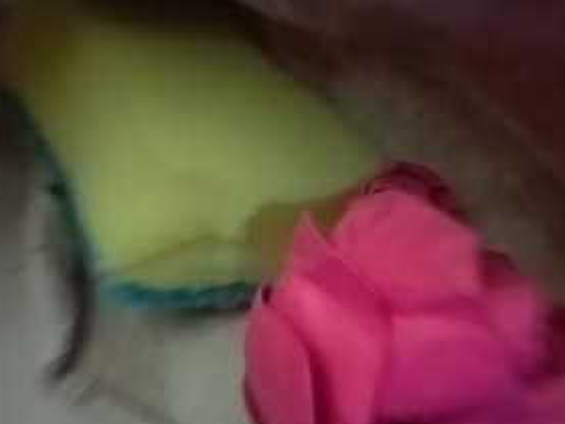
Query: Depth reading at the spot at column 104, row 67, in mm?
Result: 101 mm
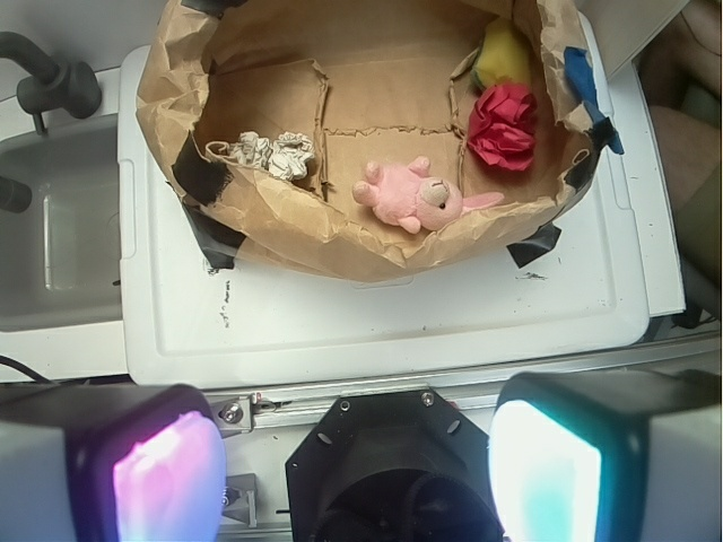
Query: Depth reading at the spot at column 264, row 338, in mm?
Result: 274 mm
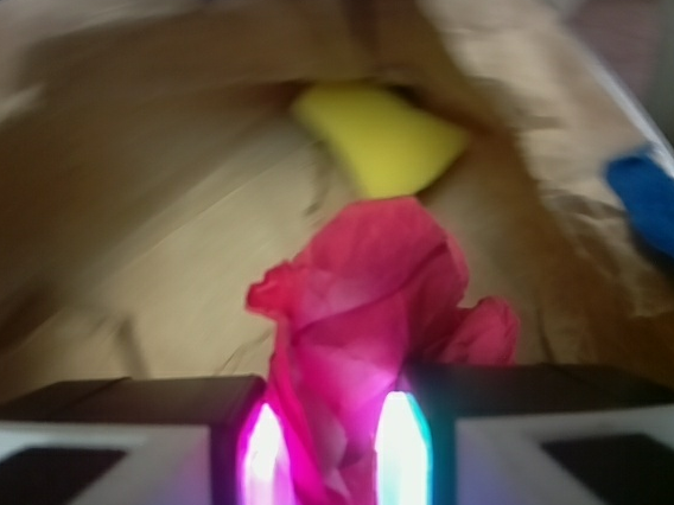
Query: Depth reading at the spot at column 218, row 249, in mm?
Result: 165 mm
